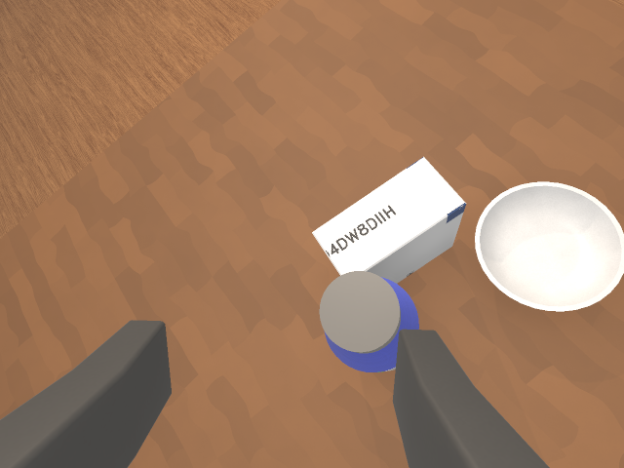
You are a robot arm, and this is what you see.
Prompt: What's the additional depth of point <48, 20> compared with the bottle at <366, 320>? Answer in centimetres.
Response: By about 167.0cm.

Prompt: Estimate how far from the lens the bowl at <550, 246> is. Answer in centimetres.
Response: Depth: 26.0cm.

Prompt: Depth of the box at <395, 225> from the viewer? Answer in centimetres.
Response: It's 21.1cm away.

Prompt: How far away from the viewer does point <613, 125> sit? Answer in centimetres.
Response: Roughly 27.9cm from the viewpoint.

